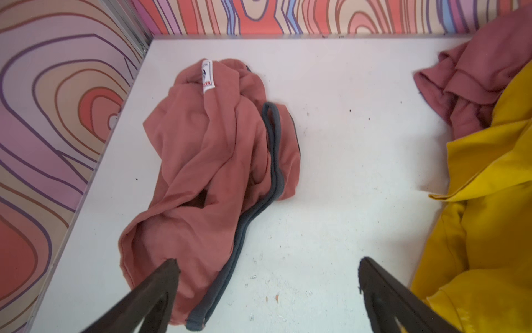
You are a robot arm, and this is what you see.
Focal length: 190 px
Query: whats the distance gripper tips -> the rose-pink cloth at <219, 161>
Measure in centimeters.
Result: 15.2 cm
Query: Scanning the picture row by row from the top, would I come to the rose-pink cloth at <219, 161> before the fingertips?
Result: yes
